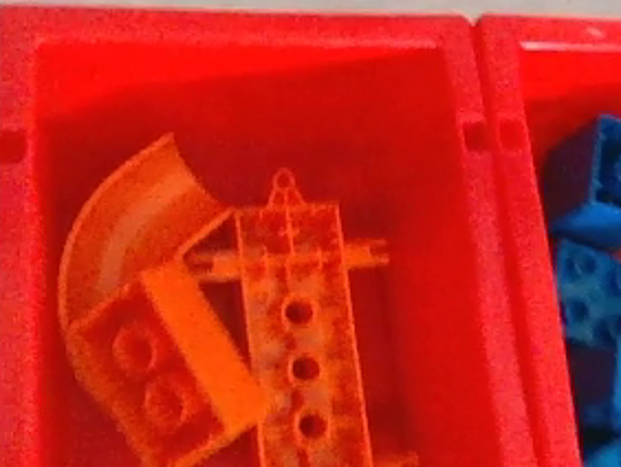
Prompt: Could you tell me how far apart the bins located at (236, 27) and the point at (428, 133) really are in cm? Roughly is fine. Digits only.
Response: 6

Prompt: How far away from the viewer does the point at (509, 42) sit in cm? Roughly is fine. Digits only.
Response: 23

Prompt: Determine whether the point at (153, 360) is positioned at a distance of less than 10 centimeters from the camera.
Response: No

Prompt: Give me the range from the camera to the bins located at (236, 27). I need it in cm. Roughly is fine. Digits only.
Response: 21

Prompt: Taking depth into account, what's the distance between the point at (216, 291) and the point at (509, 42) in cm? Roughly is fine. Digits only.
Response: 11

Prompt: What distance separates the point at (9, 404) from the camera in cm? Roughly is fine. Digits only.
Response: 18

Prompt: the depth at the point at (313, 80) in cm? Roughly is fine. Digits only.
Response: 24

